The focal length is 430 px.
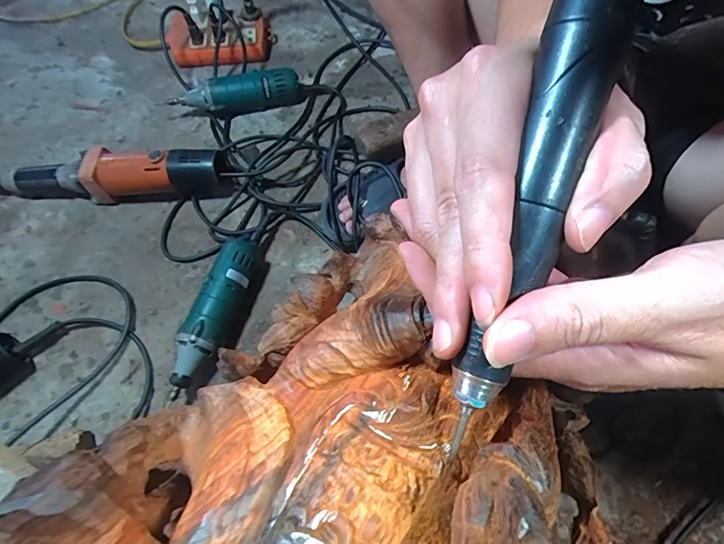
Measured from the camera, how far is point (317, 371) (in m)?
0.185

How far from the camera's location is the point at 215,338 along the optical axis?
1.694ft

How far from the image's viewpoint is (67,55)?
819 mm

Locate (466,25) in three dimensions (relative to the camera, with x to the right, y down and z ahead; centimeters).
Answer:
(10.4, -24.4, 42.3)

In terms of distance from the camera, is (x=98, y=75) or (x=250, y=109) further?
(x=98, y=75)

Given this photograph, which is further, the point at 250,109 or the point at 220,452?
the point at 250,109

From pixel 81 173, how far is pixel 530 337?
26.92 inches

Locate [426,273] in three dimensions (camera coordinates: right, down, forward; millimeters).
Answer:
(25, 0, 167)

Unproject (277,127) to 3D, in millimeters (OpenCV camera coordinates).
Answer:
(-143, -245, 724)

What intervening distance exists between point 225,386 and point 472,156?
15.1cm

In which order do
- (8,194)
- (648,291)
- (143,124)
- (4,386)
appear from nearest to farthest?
(648,291) → (4,386) → (8,194) → (143,124)

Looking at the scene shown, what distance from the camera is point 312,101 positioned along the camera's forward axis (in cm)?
73.5

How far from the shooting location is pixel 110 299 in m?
0.588

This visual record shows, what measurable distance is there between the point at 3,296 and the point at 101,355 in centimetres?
18.3

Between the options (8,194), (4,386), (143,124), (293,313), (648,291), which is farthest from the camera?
(143,124)

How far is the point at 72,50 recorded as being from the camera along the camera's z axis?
32.20 inches

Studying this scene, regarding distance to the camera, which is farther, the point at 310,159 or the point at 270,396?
the point at 310,159

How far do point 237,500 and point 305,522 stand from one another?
0.029 meters

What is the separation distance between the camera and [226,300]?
53.4 cm

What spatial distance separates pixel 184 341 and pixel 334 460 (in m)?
0.403

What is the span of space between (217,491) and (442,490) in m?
0.081

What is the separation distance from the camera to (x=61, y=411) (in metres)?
0.522

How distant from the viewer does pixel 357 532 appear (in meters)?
0.135
